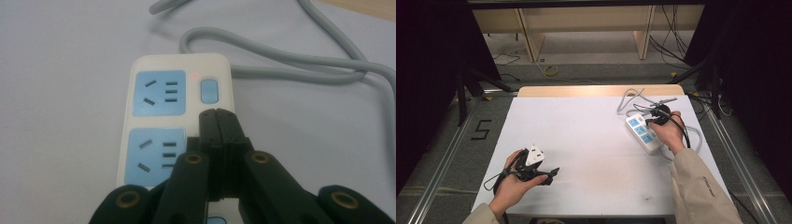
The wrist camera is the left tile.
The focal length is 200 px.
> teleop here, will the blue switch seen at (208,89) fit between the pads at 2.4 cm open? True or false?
true
